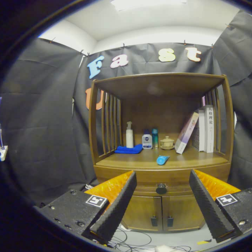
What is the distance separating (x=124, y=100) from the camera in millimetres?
753

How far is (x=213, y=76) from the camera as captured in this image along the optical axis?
0.287 m

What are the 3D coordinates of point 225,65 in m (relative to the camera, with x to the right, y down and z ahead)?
(0.953, -0.775, 0.655)

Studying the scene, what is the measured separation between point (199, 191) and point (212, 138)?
44.5cm

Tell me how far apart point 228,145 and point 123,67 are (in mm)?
1383

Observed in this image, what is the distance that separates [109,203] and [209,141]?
51.0 cm

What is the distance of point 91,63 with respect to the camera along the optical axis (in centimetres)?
130.5

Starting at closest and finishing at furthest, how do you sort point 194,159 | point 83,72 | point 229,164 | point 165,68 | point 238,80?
point 229,164 → point 194,159 → point 238,80 → point 165,68 → point 83,72

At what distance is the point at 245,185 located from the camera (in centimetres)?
36.3

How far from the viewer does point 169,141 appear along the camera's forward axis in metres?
0.578

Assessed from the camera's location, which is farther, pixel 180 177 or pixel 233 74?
pixel 233 74

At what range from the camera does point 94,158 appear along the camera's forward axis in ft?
1.387

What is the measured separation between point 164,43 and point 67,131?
1.807 metres

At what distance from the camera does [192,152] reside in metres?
0.474

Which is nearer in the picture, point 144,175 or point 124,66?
point 144,175

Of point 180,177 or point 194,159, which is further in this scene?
point 194,159

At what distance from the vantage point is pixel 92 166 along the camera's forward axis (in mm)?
1217

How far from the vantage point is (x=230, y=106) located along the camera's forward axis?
25.8cm

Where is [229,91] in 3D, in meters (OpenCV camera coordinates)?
(0.363, -0.156, 0.263)

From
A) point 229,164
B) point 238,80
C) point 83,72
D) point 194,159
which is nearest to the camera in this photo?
point 229,164

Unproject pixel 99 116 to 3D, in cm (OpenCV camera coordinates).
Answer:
(-27.9, -10.5, 112.9)

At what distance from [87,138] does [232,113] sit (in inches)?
50.36

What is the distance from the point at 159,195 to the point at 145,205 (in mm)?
87
